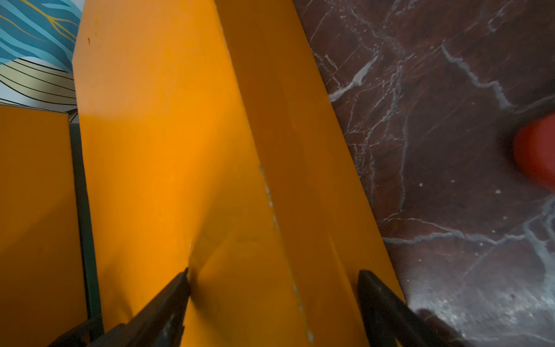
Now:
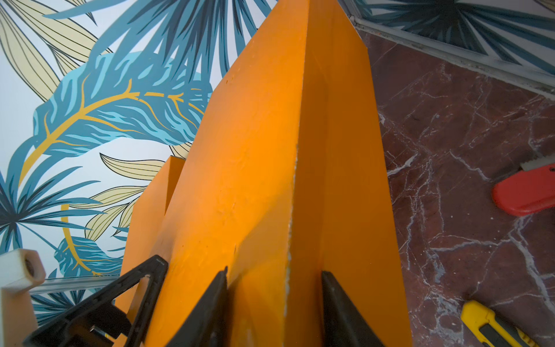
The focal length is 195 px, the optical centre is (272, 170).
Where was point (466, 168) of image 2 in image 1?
[469, 84]
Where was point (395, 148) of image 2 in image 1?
[339, 47]
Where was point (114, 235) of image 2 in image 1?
out of view
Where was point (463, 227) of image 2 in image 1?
[437, 206]
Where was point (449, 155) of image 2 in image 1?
[439, 55]
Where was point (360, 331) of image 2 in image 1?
on the gripper
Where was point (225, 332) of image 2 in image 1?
on the gripper
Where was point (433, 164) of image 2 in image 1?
[404, 77]
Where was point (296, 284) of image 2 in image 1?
moved
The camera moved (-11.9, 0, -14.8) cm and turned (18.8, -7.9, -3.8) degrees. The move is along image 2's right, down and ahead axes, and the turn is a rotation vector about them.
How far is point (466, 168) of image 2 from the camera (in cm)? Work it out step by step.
In image 1: (469, 84)
Lens distortion: small
Without the rotation = (469, 84) rotated by (-18.8, 7.9, 3.8) degrees = (516, 160)
Shift in x = 516 - 466 = 50 px
Pixels from centre = 516 - 272 = 244 px
Depth = (focal length × move right - pixels from centre × move ahead) / shift = (195 × (-11.9) - 244 × (-14.8)) / 50 = (-2320.5 - (-3611.2)) / 50 = 1290.7 / 50 = 25.8 cm
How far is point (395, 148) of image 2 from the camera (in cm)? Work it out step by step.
In image 1: (339, 47)
Lens distortion: small, but non-square pixels can throw off triangulation
Estimated depth ≈ 32.3 cm
